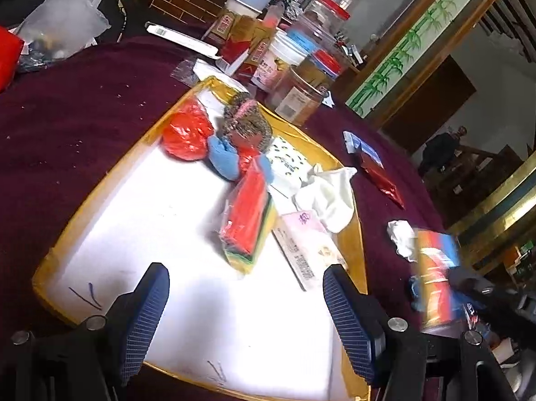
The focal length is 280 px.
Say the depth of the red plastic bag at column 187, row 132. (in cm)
24.4
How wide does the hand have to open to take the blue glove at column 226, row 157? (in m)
0.029
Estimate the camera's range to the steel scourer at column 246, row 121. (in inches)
11.9
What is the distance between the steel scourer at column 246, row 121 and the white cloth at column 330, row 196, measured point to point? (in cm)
13.0
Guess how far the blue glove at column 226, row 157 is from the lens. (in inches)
10.3
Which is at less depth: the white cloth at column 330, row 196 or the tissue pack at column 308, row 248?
tissue pack
